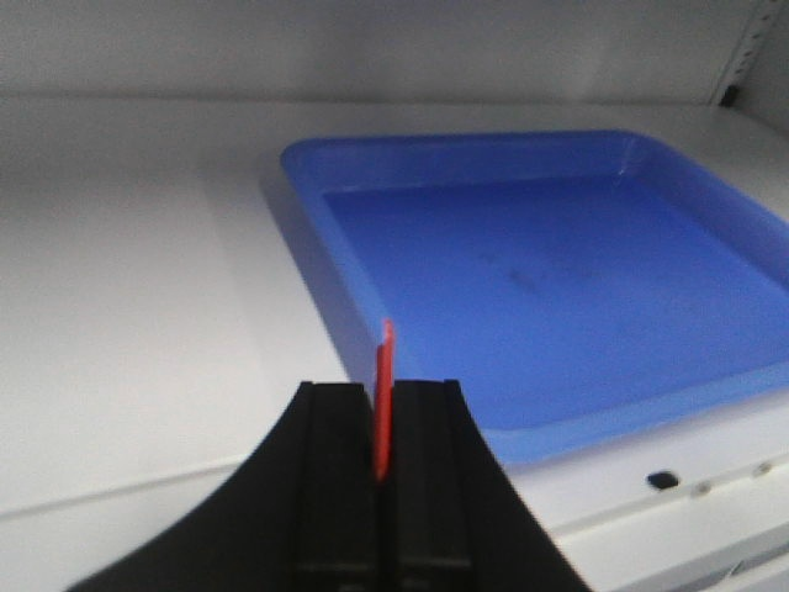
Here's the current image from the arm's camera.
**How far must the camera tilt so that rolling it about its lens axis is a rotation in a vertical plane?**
38 deg

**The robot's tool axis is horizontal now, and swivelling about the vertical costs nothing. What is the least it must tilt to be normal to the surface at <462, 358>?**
90 deg

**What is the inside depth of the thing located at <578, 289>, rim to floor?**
0.030 m

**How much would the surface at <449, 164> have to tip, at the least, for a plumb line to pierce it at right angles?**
69 deg

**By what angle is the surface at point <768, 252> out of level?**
74 deg

